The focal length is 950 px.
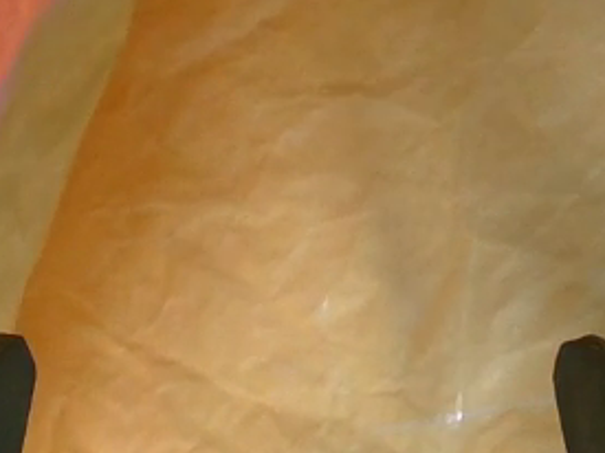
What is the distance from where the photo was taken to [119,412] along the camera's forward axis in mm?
343

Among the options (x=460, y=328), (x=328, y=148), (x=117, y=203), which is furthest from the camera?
(x=117, y=203)

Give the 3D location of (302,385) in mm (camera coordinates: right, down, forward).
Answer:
(0, 51, 304)

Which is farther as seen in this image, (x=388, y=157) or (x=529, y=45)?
(x=388, y=157)

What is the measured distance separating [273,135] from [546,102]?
90 millimetres

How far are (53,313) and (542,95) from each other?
200 mm

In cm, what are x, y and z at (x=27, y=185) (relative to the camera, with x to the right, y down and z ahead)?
(-10.3, -1.5, 35.6)

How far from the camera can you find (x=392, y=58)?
0.935 feet

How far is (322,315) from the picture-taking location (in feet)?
0.984

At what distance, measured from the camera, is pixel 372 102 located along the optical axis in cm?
28.9

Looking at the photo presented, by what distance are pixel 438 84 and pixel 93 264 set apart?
0.483 ft

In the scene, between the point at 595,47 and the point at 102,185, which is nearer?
the point at 595,47

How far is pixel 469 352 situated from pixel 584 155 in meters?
0.064

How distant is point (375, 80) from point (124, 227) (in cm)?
11.0

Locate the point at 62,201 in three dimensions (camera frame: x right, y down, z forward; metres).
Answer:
(-0.090, -0.009, 0.355)

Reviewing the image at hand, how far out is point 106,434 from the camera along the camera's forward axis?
0.347 metres

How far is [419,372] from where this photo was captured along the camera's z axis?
0.281 meters

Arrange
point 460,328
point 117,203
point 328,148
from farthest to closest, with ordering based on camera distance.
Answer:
point 117,203, point 328,148, point 460,328

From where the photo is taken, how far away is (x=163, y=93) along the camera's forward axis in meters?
0.329

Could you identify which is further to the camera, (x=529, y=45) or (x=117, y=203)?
(x=117, y=203)

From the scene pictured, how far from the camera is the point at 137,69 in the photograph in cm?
33.3

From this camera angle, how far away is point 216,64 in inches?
12.52

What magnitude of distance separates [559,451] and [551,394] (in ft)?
0.051
